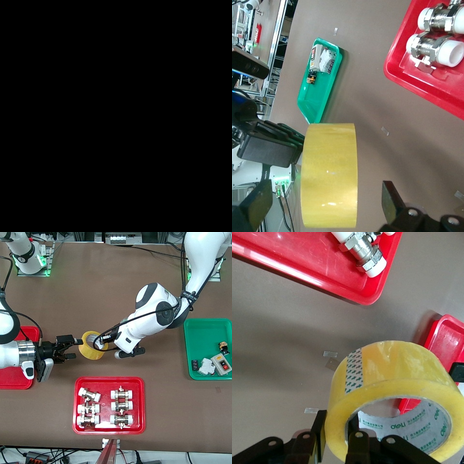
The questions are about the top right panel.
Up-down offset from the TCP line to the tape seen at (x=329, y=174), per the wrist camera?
0.4 inches up
